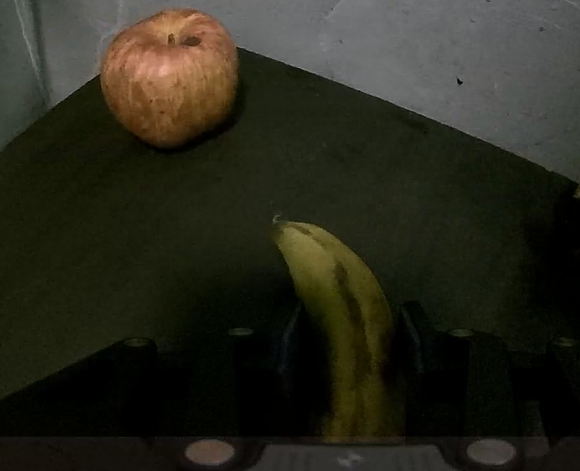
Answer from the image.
(1) Report the depth value at pixel column 259, row 283. Measure in cm. No need to be exact.
Solution: Around 19 cm.
(2) Find the distance between pixel column 97, row 119 and the camera. Measure in cm. No need to be exact.
Solution: Roughly 24 cm.
(3) How far away from the viewer does pixel column 434, row 202 sit in cm? No need to be exact.
Solution: 21 cm, roughly.
(4) Under 9 cm from the camera, pixel column 392, row 230?
Solution: nope
(5) Depth-wise, how much farther is pixel column 427, row 161 than pixel column 0, row 310 in cm? No need to be exact.
Solution: Just about 5 cm.
(6) How far back from the lens is pixel column 101, row 196 in cm? No need to be exact.
Solution: Roughly 21 cm.
(7) What's the spatial distance between pixel column 427, row 161 and pixel column 434, row 202 in cm? No need to be exact.
Solution: About 3 cm.
